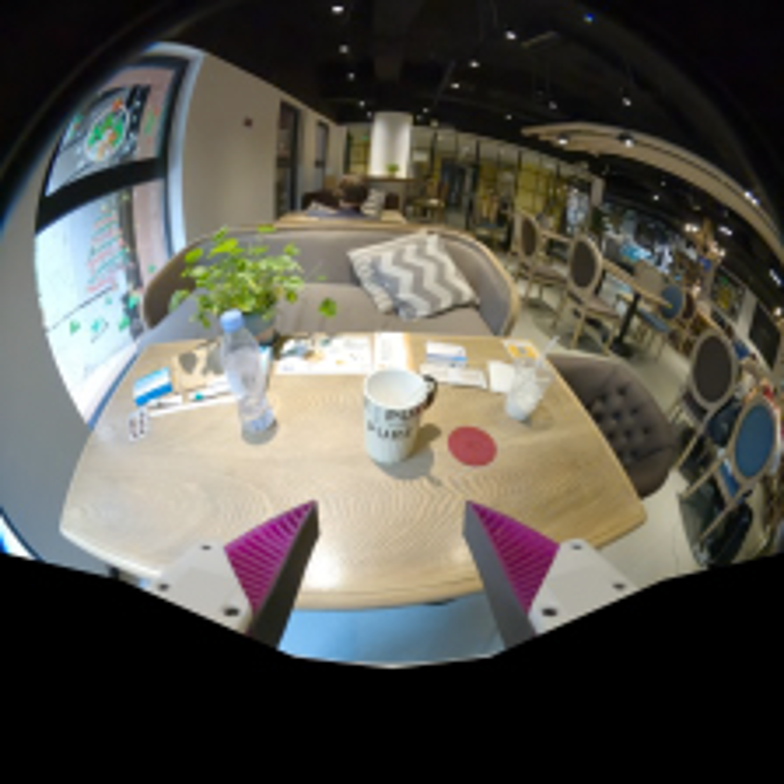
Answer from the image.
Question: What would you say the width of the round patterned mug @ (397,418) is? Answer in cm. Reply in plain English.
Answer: 7.7 centimeters or so.

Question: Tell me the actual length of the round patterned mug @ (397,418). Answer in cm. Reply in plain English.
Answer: It's 13.4 centimeters long.

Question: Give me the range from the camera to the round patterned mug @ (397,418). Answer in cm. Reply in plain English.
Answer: That's 40.5 centimeters.

